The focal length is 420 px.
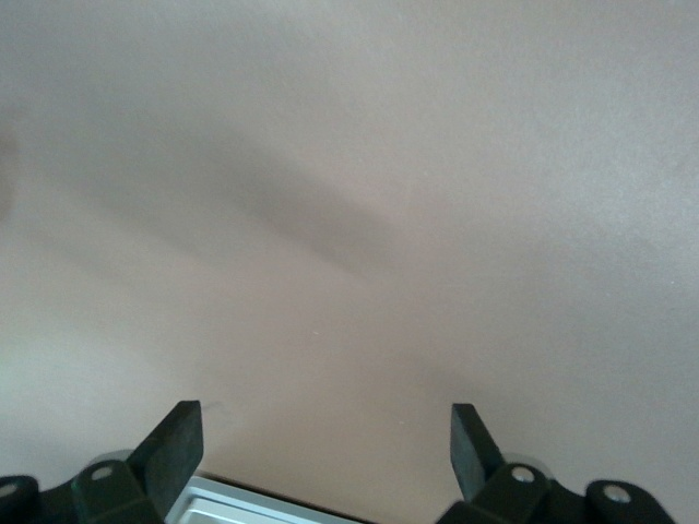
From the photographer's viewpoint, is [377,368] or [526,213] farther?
[377,368]

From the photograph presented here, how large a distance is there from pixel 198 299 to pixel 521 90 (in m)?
0.254

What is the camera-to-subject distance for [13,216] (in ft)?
1.030

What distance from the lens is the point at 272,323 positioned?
1.017 ft

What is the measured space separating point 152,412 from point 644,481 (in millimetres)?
391

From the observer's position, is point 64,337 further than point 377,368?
Yes

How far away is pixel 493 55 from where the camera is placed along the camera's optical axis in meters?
0.226

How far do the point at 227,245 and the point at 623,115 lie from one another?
251 mm

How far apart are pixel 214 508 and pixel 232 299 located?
0.624 feet

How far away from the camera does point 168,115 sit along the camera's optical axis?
10.52 inches

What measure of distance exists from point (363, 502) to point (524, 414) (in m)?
0.161

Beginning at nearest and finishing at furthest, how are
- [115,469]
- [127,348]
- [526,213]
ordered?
1. [115,469]
2. [526,213]
3. [127,348]

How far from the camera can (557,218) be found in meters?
0.250

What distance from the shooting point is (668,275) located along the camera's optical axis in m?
0.251

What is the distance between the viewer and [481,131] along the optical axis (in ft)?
0.789

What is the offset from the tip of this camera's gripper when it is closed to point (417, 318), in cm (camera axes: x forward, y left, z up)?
(12.4, -5.4, 2.7)

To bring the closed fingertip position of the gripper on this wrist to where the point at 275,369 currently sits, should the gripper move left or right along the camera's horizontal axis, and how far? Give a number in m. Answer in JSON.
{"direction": "left", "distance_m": 0.049}

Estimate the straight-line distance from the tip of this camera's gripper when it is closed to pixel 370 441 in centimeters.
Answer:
18.9

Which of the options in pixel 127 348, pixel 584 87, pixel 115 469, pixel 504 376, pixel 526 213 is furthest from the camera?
pixel 127 348

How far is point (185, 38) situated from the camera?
9.81 inches

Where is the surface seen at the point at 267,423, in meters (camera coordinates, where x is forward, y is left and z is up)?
(0.346, 0.070, -0.128)

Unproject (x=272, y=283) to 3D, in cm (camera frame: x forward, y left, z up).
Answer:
(29.8, 5.7, -1.2)

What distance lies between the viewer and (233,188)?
0.277 metres

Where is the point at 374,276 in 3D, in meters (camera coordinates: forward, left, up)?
(0.283, -0.014, -0.007)

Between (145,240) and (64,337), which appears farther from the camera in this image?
(64,337)

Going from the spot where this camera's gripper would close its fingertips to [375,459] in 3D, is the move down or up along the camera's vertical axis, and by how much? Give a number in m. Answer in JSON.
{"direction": "down", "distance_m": 0.093}

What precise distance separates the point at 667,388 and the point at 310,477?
27.7 cm
